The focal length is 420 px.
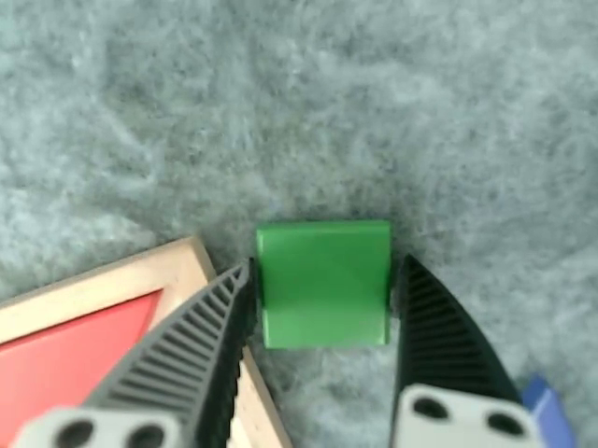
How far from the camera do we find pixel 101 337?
0.12 meters

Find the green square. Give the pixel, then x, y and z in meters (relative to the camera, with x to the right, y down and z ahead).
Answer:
(322, 284), at (0.007, 0.016, 0.115)

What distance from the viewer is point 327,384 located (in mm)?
131

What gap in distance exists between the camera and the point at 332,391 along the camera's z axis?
0.13 m

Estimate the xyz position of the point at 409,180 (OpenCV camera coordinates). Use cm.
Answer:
(3.0, -1.2, 11.4)

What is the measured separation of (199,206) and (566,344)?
11.5cm

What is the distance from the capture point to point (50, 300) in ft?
0.38

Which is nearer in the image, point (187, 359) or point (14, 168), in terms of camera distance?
point (187, 359)

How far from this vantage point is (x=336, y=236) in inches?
4.39

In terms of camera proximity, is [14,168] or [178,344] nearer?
[178,344]

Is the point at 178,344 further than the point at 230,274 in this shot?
No

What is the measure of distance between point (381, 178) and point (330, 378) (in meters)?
0.06

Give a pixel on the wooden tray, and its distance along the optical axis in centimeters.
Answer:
(188, 267), 11.2 centimeters

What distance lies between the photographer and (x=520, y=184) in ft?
0.37

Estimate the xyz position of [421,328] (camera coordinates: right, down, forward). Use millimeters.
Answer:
(28, 23, 94)

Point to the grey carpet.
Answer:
(374, 112)

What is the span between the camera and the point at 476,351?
0.09 m

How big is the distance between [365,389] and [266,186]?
0.07 meters

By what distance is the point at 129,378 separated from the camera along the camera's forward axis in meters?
0.08

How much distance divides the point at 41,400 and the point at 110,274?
0.05 metres
